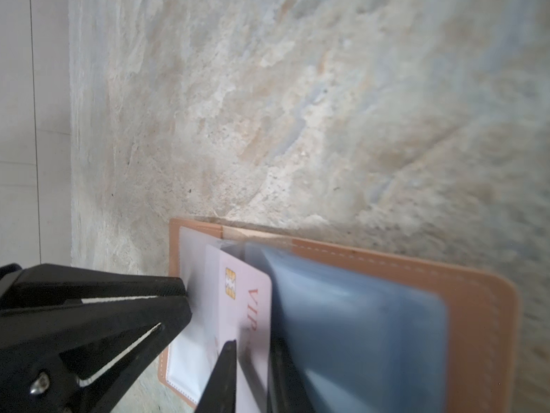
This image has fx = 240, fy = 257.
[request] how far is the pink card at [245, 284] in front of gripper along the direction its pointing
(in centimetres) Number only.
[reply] 1.2
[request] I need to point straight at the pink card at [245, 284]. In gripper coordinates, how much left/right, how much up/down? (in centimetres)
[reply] left 0.2, then up 2.2
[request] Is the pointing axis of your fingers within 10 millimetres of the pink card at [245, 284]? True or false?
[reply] false
